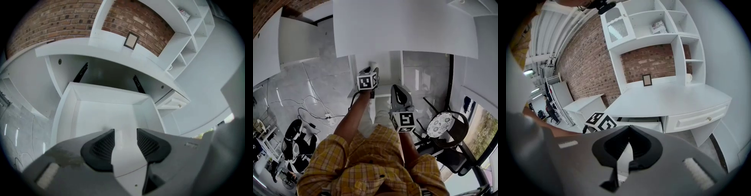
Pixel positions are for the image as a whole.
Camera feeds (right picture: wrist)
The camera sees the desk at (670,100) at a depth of 31 cm.
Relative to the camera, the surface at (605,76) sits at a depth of 96 cm.
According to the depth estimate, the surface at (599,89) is 111 cm from the camera.
